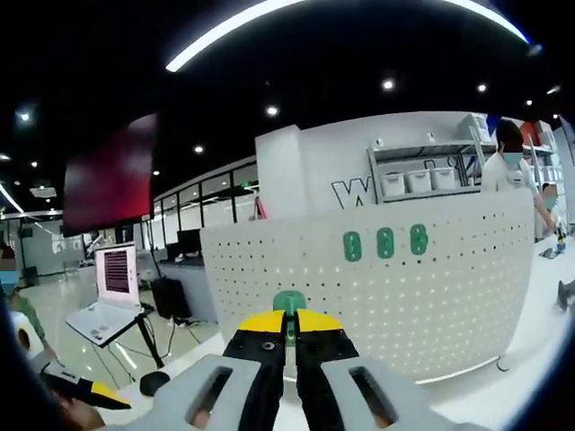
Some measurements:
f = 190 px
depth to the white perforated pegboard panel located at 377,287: 25.5 cm
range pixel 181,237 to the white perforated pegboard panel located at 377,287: 283.4 cm
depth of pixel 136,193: 41.4 cm
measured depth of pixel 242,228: 34.6 cm
